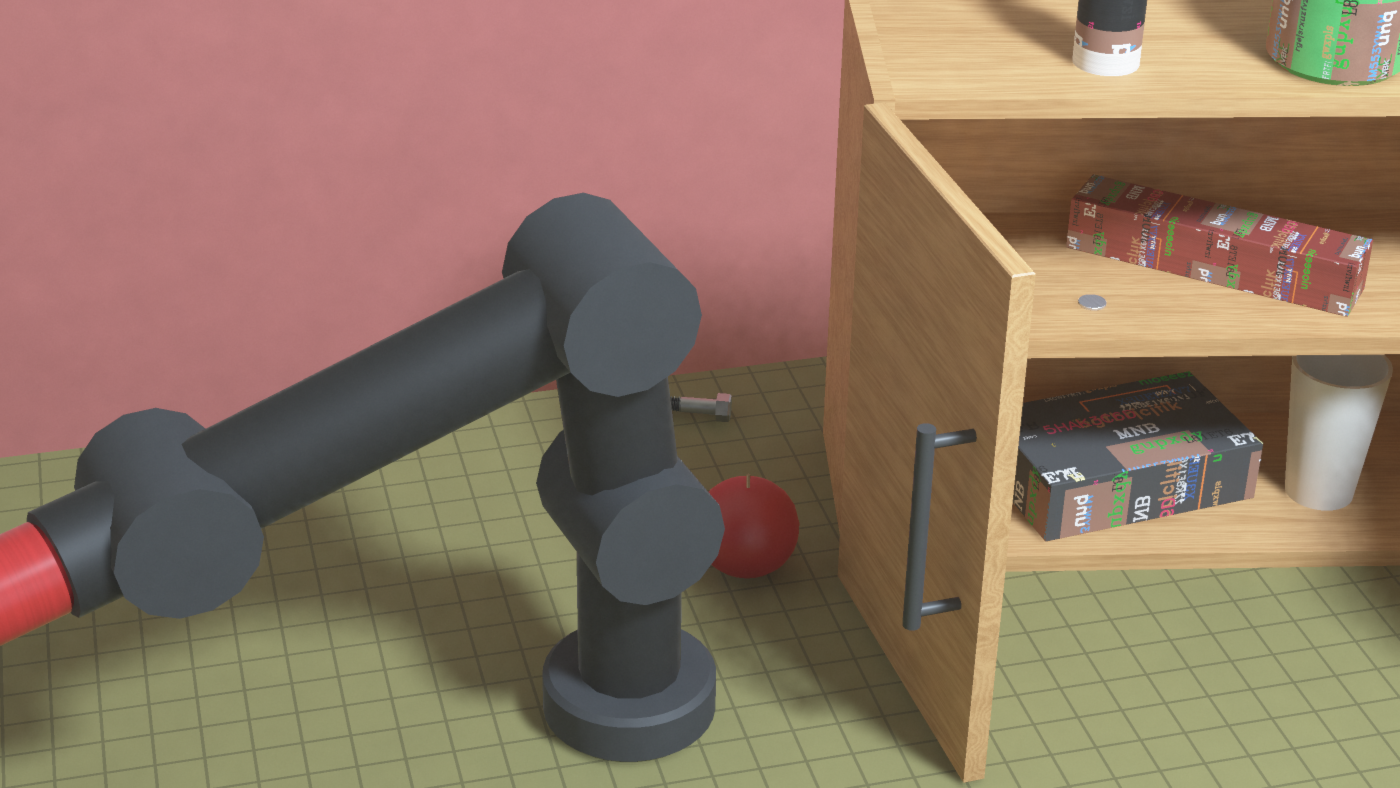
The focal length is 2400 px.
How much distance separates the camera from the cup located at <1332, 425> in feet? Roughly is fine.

5 feet.

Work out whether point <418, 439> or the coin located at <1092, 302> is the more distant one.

The coin located at <1092, 302>.

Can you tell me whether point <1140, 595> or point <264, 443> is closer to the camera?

Point <264, 443>.

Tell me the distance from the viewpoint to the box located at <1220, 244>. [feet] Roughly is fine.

5 feet.

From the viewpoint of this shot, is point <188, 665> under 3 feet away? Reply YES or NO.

NO.

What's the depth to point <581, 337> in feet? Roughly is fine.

4 feet.

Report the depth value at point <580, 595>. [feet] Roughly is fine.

5 feet.

